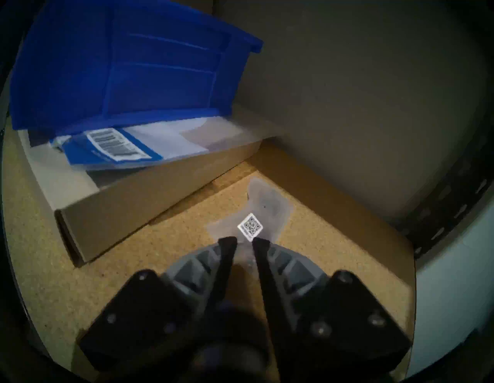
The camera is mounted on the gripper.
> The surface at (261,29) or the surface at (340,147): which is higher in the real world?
The surface at (261,29)
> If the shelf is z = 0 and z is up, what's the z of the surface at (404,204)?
Around 1.2 in
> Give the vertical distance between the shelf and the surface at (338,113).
Around 3.2 in
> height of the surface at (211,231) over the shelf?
Around 0.0 in
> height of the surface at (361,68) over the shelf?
Around 5.5 in
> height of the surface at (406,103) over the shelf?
Around 5.2 in
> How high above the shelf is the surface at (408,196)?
Around 1.6 in
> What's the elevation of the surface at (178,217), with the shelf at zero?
Around 0.0 in
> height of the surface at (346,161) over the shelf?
Around 1.2 in
